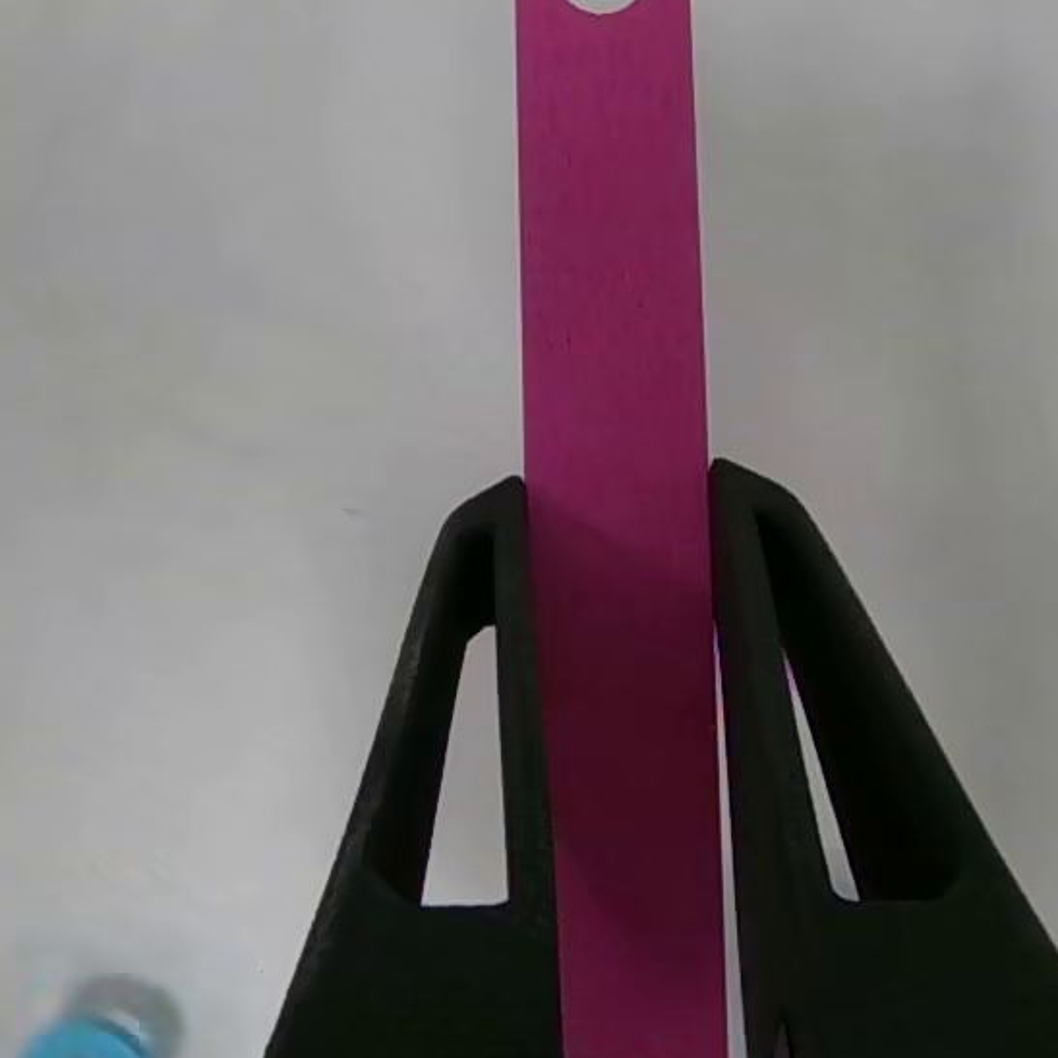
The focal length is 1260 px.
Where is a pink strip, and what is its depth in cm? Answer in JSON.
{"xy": [610, 151], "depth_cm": 12.4}
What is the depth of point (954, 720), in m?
0.19
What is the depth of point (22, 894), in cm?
19.4
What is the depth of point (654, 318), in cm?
12.4
